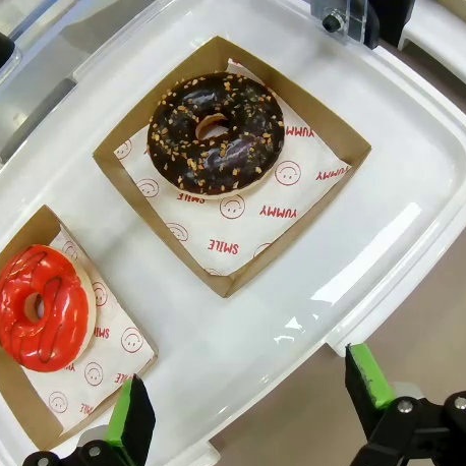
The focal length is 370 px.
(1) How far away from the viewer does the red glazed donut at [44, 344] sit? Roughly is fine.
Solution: That's 24 cm.
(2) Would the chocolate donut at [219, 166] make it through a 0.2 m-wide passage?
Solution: yes
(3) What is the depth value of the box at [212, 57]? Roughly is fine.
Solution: About 25 cm from the camera.
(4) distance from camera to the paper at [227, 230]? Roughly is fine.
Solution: Around 25 cm.
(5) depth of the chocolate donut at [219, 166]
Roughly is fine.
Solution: 22 cm, roughly.
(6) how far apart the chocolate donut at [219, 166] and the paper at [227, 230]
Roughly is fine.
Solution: I get 5 cm.
